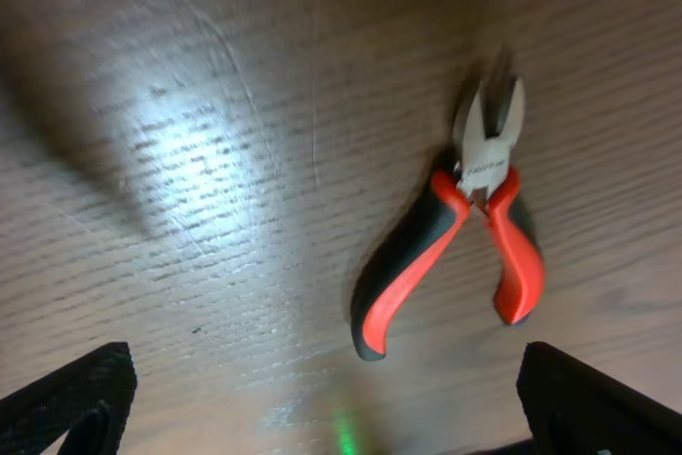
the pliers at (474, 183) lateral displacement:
Right 4.0 cm.
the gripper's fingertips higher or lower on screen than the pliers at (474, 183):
Lower.
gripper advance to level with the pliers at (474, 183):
3.3 cm.
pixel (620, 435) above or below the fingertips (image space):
Below.
